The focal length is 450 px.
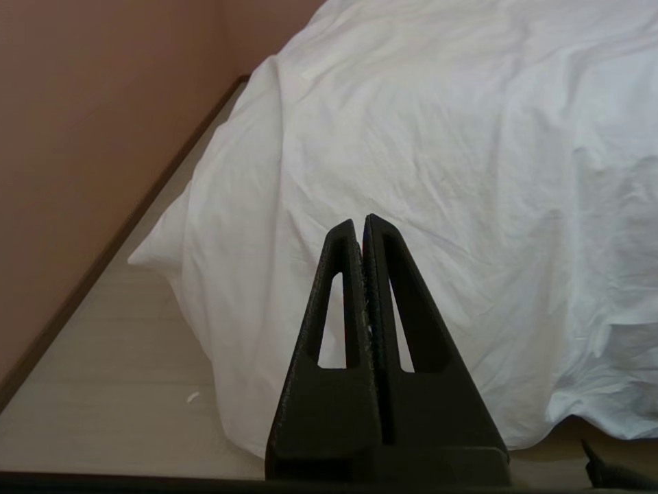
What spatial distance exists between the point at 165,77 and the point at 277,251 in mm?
1603

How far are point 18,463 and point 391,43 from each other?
104.7cm

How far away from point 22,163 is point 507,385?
1.19 m

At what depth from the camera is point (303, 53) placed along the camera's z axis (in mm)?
699

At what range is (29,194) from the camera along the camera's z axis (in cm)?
110.4

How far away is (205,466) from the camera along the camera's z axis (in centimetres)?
82.5

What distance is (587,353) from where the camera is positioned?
1.612 feet

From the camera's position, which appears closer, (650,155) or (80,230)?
(650,155)

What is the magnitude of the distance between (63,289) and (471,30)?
1.17 m

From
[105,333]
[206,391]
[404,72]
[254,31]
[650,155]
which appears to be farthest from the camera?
[254,31]

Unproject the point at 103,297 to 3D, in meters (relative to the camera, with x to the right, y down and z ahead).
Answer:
(-0.643, 0.144, 1.252)

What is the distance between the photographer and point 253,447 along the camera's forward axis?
686 mm

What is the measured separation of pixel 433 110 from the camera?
1.627 ft

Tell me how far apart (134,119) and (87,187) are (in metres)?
0.39

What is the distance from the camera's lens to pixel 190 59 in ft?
6.77

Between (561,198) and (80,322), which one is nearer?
(561,198)

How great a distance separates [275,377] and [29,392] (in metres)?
0.81

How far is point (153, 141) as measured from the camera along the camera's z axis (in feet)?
5.62

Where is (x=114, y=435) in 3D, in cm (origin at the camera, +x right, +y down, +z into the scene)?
(-44.5, 39.0, 90.2)

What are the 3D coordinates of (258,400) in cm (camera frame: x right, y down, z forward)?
(-9.6, 20.8, 60.0)

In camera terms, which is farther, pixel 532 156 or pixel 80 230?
pixel 80 230

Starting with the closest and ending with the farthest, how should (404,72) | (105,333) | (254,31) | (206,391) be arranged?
1. (404,72)
2. (206,391)
3. (105,333)
4. (254,31)

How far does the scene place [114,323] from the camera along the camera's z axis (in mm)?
1161
